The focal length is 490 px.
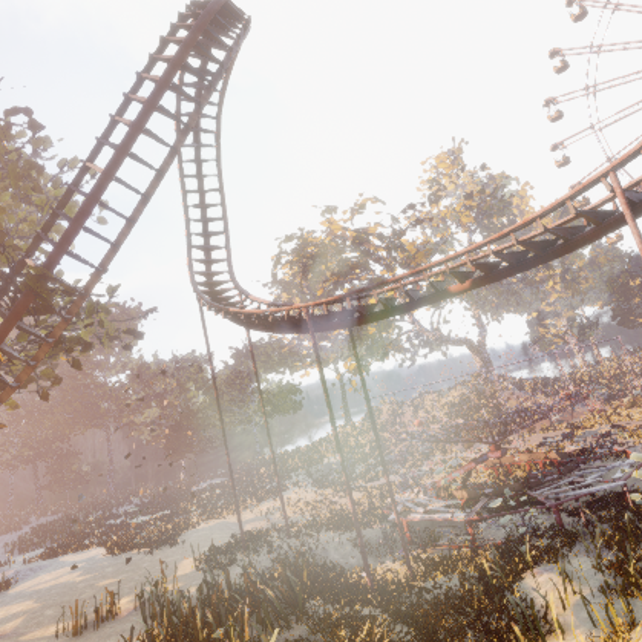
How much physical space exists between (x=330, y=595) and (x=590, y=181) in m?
12.1

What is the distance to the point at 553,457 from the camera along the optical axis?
2545 centimetres

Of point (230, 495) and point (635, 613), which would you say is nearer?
point (635, 613)

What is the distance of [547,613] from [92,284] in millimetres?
15742

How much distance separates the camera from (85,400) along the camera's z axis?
6709cm

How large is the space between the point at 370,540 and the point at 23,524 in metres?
59.2

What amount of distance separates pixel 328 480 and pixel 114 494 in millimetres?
37154

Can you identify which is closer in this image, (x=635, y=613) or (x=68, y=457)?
(x=635, y=613)

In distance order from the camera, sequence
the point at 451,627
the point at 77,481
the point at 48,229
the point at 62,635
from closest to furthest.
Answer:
the point at 451,627 → the point at 48,229 → the point at 62,635 → the point at 77,481

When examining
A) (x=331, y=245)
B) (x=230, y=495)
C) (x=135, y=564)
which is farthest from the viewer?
(x=331, y=245)

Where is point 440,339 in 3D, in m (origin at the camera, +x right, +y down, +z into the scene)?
(13.89, 1.93, 56.72)

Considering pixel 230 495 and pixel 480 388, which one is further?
pixel 480 388

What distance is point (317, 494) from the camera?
1330 inches

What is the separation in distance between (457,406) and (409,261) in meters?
16.4

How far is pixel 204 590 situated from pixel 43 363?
10.7m

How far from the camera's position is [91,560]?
1163 inches

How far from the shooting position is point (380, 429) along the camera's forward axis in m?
58.8

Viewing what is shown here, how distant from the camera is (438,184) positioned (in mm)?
71087

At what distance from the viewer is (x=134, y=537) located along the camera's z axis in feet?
104

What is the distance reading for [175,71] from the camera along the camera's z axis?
15228 mm

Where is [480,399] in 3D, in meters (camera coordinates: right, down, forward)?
(16.74, 7.98, 51.64)

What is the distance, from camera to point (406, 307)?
53.6 feet

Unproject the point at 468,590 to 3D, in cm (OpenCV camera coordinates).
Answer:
(429, 776, 1468)
